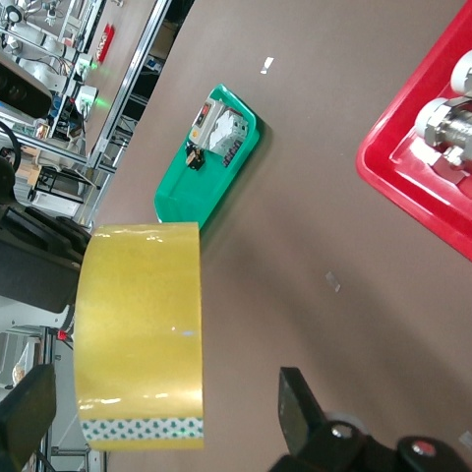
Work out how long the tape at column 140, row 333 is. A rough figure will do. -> 4 in
